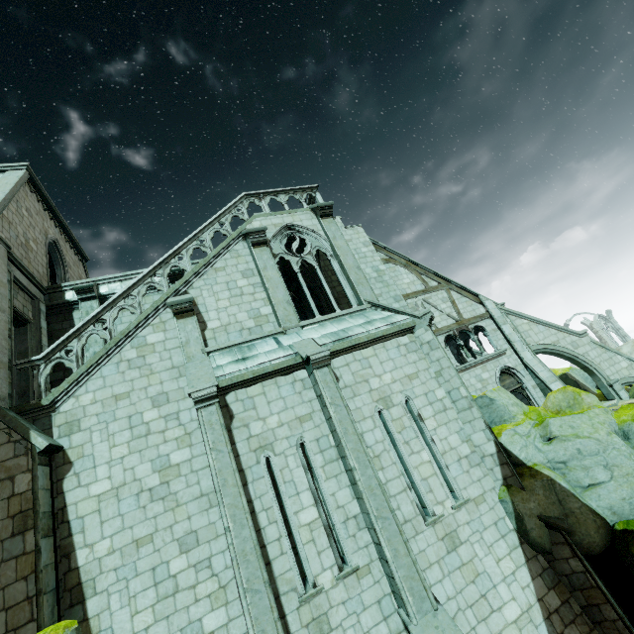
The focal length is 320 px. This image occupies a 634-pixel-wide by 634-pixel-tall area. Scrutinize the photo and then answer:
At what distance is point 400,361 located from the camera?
10.1 m

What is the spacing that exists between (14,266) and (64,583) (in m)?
9.47

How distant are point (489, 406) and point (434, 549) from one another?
16.2 feet

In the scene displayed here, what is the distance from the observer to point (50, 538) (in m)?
7.07

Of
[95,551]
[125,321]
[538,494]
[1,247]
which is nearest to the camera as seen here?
[95,551]

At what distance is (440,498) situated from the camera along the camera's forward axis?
8.40m

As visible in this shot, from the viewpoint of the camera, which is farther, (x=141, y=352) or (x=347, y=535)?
(x=141, y=352)

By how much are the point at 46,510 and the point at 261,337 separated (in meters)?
6.47

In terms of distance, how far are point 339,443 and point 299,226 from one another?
28.6 feet

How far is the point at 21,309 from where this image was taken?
34.4 feet

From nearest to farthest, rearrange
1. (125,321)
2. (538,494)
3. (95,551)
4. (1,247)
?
(95,551) < (538,494) < (1,247) < (125,321)

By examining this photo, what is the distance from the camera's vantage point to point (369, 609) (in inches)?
275

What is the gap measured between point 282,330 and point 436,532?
22.7ft

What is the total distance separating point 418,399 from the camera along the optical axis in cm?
962

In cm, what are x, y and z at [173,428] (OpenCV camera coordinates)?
(-397, 309, 880)

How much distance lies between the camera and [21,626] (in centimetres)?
604

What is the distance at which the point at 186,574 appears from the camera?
741 cm

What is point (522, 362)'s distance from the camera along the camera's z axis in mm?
16344

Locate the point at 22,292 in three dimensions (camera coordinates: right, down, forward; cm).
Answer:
(-1007, -83, 1083)

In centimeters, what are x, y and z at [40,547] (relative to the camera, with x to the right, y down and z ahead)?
(-578, 480, 661)

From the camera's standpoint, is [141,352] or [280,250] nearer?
[141,352]

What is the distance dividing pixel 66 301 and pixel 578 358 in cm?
2453

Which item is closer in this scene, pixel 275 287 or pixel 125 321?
pixel 275 287
